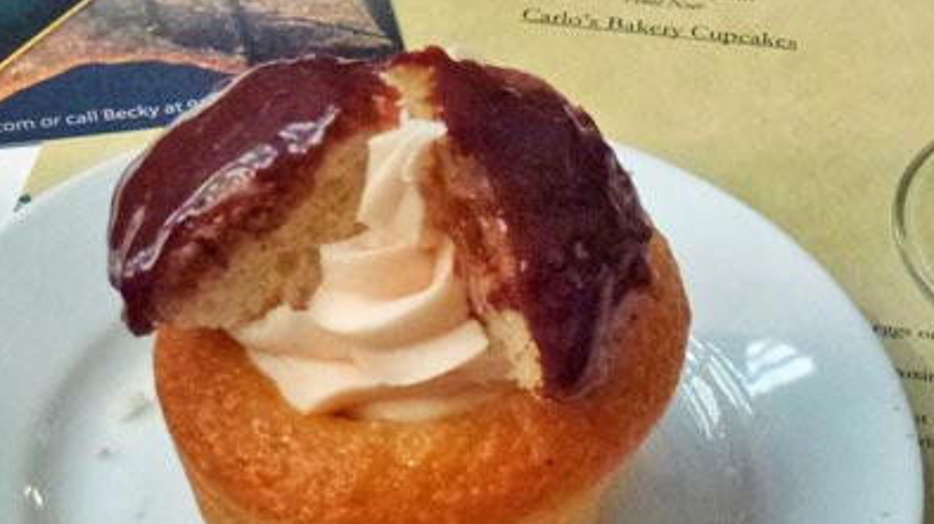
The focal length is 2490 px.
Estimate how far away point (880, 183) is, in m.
0.436
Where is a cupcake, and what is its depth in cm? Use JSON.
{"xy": [399, 342], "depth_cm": 32.4}
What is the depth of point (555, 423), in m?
0.326
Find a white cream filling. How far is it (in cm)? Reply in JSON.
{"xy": [380, 307], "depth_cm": 32.6}
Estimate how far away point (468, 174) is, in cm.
31.8
